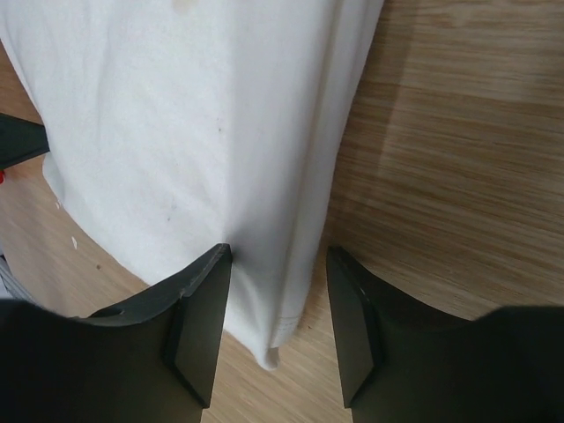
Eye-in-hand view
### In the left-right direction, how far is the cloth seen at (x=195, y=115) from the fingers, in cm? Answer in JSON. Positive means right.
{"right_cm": -4}

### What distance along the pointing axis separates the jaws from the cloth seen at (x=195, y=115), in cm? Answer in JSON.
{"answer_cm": 5}

